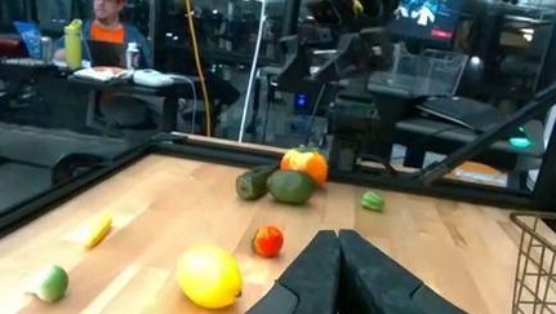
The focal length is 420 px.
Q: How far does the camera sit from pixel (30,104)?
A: 3.62 meters, roughly.
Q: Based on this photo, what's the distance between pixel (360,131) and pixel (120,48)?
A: My estimate is 2.20 meters.
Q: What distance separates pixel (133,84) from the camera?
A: Pixel (133,84) sits about 2.38 meters away.
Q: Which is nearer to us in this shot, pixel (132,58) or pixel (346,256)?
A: Going with pixel (346,256).
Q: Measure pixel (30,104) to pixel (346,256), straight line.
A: Close to 4.13 meters.
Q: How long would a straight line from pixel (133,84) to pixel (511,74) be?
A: Around 2.92 meters.
